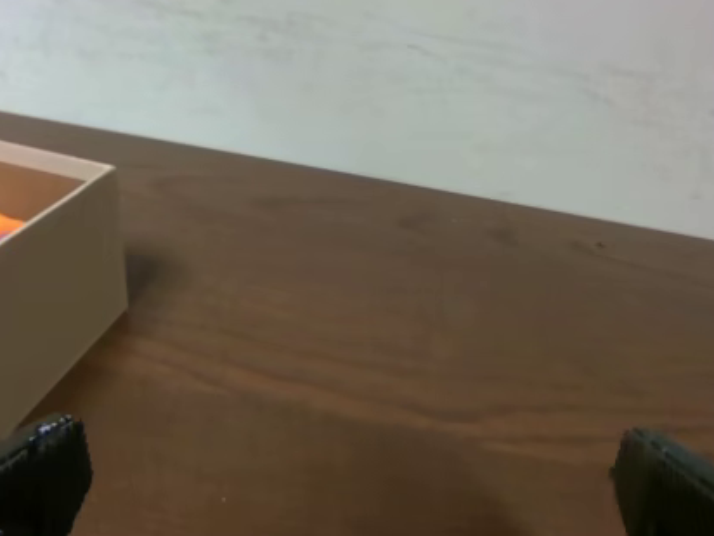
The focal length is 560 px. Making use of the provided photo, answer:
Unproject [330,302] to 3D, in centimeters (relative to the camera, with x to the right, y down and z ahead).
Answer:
(-2.0, 2.5, 41.2)

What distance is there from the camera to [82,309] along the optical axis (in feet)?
1.05

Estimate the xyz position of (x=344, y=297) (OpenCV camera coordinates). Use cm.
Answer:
(-1.0, 2.2, 42.1)

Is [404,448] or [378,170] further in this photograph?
[378,170]

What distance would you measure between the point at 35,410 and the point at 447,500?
0.22 metres

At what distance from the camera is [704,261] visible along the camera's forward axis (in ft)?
1.84

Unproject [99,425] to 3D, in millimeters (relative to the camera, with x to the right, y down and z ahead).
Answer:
(-135, 82, 292)

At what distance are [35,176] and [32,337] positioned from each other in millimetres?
105

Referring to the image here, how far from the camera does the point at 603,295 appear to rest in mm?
476

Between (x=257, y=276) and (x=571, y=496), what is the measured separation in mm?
255

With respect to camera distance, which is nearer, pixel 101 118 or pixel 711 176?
pixel 711 176

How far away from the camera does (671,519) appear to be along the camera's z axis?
3.23 inches

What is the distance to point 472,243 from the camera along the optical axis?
1.709 feet

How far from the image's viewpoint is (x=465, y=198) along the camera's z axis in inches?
23.91

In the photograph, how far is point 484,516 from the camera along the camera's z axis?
28.0 centimetres

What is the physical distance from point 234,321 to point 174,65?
33.7cm

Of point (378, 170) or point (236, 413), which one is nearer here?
point (236, 413)

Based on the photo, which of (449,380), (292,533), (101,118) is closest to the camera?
(292,533)

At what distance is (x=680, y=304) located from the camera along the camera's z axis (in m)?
0.48

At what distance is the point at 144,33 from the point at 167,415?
0.43 m

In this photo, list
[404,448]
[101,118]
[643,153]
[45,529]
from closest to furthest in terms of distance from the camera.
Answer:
[45,529]
[404,448]
[643,153]
[101,118]

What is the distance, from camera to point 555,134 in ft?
1.88

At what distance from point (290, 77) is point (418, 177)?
17.3 centimetres
